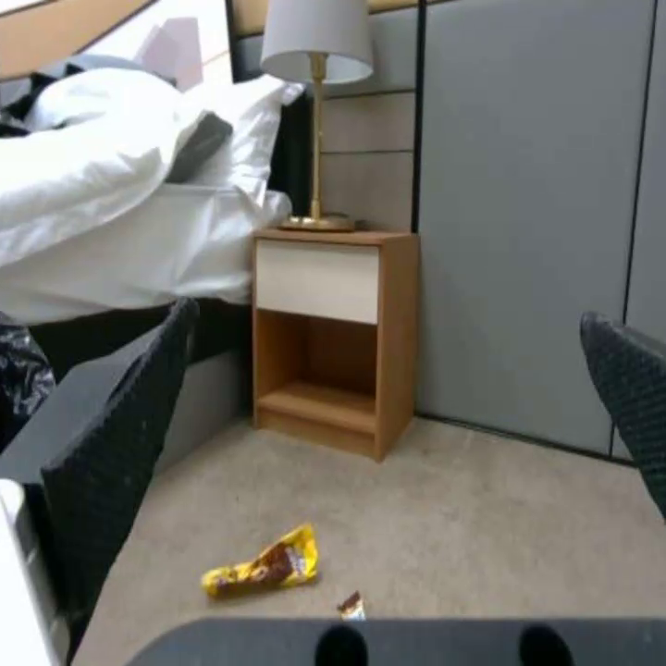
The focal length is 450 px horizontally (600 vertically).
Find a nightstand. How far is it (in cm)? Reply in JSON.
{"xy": [335, 294], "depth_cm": 110.8}
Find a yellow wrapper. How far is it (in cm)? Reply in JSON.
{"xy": [289, 562], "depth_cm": 74.2}
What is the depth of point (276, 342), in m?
1.319
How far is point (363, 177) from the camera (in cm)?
133.9
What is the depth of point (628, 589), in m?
0.736
